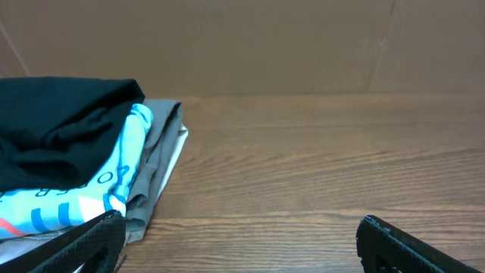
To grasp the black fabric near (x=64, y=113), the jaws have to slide left.
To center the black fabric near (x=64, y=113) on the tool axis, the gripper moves 7.8 inches left and 0.9 inches down.
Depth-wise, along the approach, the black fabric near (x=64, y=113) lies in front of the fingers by 7.2 inches.
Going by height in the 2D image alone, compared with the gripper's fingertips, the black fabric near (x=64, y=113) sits higher.
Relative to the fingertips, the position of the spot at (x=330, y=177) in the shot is higher.
